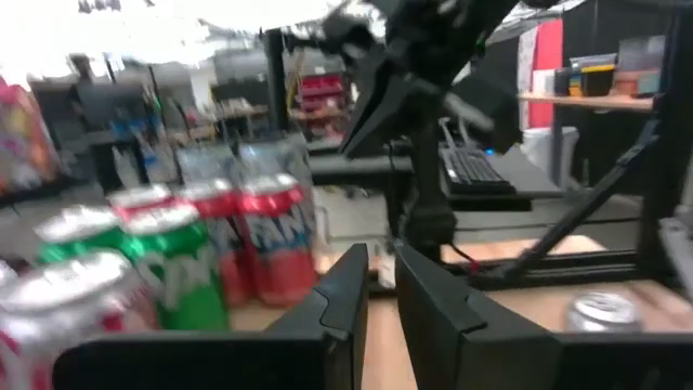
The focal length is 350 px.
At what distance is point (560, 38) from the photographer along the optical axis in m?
3.376

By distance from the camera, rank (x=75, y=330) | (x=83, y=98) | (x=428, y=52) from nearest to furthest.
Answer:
(x=75, y=330)
(x=428, y=52)
(x=83, y=98)

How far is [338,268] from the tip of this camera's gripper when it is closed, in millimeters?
27

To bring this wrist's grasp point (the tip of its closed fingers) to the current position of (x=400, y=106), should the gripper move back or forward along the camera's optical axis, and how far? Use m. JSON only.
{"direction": "forward", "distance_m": 0.153}

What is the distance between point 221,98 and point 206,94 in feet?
0.636

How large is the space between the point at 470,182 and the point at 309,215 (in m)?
0.632

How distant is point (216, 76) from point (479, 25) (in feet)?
16.486

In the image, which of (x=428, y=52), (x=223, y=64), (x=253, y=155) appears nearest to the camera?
(x=428, y=52)

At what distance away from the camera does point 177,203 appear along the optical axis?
330 millimetres

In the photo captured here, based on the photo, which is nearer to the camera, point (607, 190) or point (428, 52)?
point (428, 52)

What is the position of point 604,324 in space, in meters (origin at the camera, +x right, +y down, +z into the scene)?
(0.234, 0.116, 0.319)

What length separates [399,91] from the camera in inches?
10.24

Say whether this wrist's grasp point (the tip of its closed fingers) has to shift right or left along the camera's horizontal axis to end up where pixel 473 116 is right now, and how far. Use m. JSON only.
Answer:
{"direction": "right", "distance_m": 0.075}

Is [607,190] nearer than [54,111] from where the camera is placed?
Yes

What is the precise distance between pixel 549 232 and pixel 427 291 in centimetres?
57.7

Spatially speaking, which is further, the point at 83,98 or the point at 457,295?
the point at 83,98

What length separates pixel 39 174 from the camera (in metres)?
4.270

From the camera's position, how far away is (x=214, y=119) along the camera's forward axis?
15.651 ft

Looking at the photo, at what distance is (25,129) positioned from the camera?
4.193 meters

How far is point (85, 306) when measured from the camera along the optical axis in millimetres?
165

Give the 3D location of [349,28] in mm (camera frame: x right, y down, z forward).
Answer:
(0, -141, 291)

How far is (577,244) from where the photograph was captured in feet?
2.294

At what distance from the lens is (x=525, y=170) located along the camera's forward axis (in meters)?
1.019

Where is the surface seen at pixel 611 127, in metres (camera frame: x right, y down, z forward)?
(2.131, -0.579, 2.828)

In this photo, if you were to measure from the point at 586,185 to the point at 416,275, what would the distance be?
383.2 cm

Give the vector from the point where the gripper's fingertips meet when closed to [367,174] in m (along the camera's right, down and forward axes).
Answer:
(0.039, -0.083, 0.857)

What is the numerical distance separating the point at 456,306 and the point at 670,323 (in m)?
0.599
